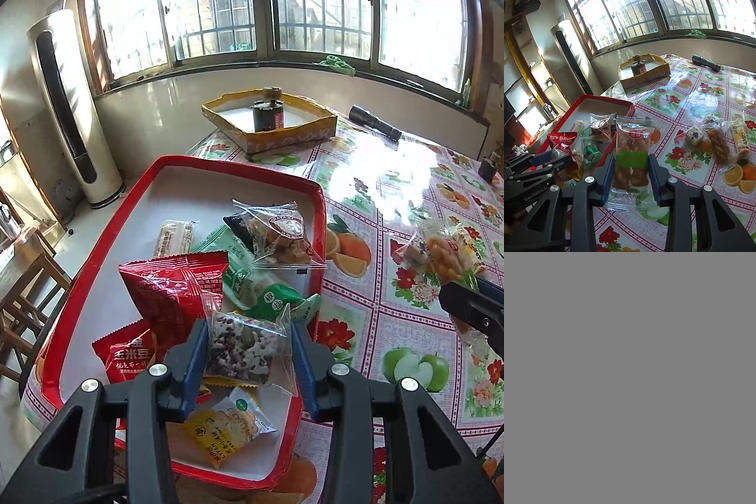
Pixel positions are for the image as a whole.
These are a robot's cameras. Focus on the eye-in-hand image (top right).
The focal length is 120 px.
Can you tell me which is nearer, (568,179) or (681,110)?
(568,179)

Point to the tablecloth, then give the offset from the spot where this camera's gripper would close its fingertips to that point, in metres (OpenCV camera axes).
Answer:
[699, 97], offset (0.208, -0.126, 0.180)

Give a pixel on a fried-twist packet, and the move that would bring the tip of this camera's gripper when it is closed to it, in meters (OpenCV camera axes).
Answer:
[633, 153], offset (0.001, -0.011, -0.013)

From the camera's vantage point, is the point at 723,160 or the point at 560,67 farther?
the point at 560,67

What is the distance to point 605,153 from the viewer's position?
218 mm

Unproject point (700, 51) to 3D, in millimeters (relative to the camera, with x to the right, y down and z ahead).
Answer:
(696, -741, 859)

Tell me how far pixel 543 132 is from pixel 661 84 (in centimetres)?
180.7

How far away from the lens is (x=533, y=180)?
0.286 feet

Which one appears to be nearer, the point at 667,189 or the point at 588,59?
the point at 667,189

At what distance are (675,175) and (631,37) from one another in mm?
1849

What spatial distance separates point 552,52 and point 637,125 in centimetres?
220.7

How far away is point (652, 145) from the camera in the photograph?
24.6cm

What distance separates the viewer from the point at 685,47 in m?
0.919

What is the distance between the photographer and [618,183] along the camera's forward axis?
0.362 ft

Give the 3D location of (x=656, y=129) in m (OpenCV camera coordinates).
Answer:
(0.060, 0.008, 0.269)

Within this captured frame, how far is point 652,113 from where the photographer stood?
0.980ft

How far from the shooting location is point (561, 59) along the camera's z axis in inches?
61.58

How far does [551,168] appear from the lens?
122mm

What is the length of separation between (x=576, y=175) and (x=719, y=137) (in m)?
0.296
